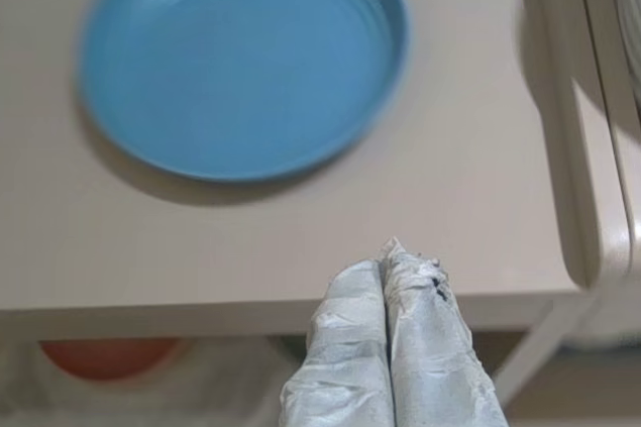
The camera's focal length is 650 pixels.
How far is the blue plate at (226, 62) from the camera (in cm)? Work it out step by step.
Physical size ≈ 18.8 cm
Opposite edges: (81, 62), (403, 62)
Apparent size = 403 - 81 = 322 px
Depth = focal length * physical size / apparent size = 650 * 18.8 / 322 = 38.0 cm
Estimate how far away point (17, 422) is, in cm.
79.3
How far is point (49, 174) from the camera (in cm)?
37.8
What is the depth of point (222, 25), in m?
0.41
